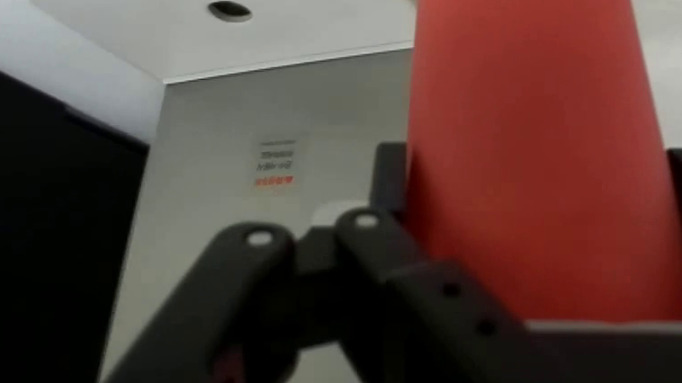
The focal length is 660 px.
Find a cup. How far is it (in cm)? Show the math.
Pixel: (527, 50)
Opposite edges: (409, 124), (646, 72)
Span in the image = sqrt((646 - 409)**2 + (124 - 72)**2) = 243 px
True span ~ 6.1 cm
Distance from the camera = focal length * true span / span in the image = 660 * 6.1 / 243 = 16.6 cm
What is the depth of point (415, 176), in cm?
15.4
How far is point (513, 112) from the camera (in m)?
0.148
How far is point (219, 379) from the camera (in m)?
0.085
